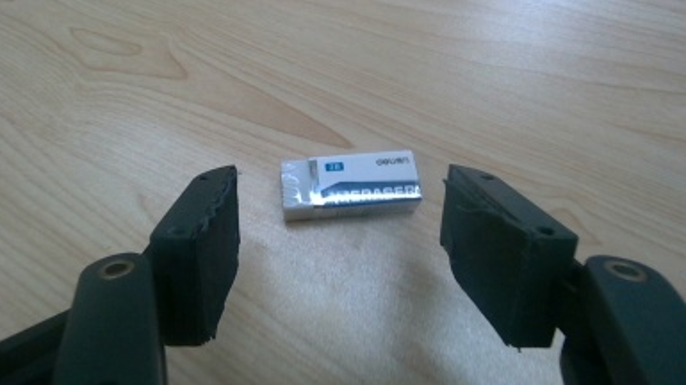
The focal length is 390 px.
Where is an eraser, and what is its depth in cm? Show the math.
Pixel: (343, 184)
Edges: (281, 190), (418, 179)
Size in the image = √((418 − 281)² + (190 − 179)²) = 137 px
True size ≈ 4.2 cm
Distance = focal length × true size ÷ size in the image = 390 × 4.2 ÷ 137 = 12.0 cm
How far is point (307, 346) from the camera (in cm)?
10.9
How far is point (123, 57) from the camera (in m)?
0.16
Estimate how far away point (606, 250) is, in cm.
12.0
